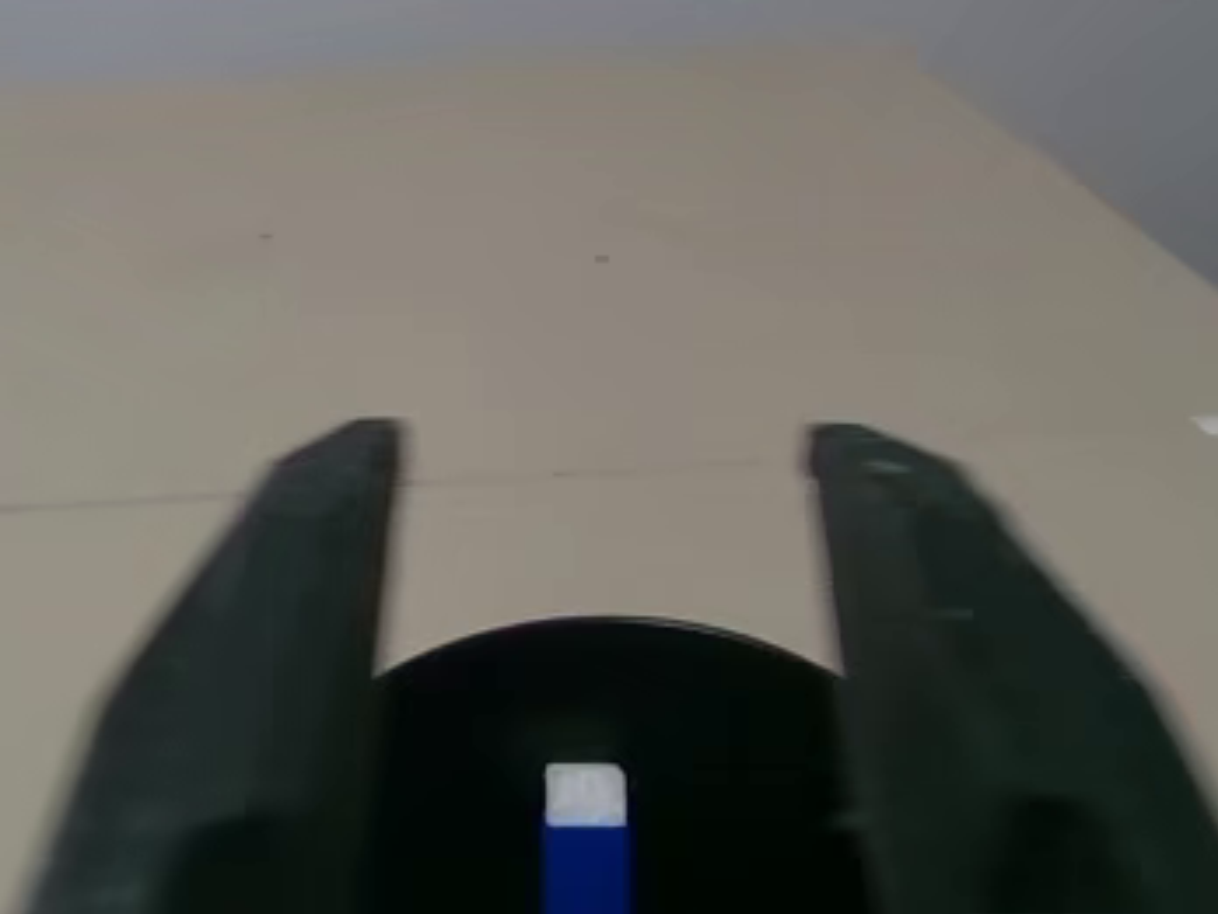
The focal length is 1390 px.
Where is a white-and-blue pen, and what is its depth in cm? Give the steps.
Location: (579, 863)
Endpoints: (544, 882), (631, 882)
Apparent span = 631 − 544 = 87 px
Physical span ≈ 1.2 cm
Depth = focal length × physical span / apparent span = 1390 × 1.2 / 87 = 19.2 cm
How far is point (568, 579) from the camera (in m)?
0.420
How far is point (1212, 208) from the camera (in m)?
1.369
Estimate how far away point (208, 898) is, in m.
0.077
